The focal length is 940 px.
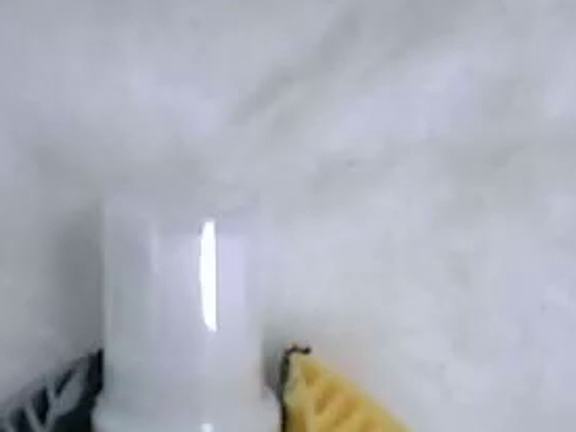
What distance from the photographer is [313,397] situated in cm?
11.7

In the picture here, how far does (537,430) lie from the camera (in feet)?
0.446

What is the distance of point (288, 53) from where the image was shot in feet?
0.398

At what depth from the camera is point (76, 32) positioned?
118 mm

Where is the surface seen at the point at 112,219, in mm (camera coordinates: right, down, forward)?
(-22, 0, 117)

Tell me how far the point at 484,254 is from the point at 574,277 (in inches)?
0.51

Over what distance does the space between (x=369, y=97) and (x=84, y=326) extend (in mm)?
49

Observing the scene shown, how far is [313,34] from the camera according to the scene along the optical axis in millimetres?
121

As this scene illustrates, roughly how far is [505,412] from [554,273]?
0.068 ft

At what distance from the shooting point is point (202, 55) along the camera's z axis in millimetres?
120

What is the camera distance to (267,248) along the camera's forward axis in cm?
12.7

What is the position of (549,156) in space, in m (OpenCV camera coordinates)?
(0.034, -0.008, 0.128)

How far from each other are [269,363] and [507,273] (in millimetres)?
35

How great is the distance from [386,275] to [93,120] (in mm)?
44

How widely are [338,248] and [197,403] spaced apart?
0.030 metres

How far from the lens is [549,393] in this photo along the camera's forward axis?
135mm

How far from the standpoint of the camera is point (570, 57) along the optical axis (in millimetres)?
126

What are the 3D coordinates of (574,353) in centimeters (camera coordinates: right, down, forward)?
(3.9, 1.9, 13.4)
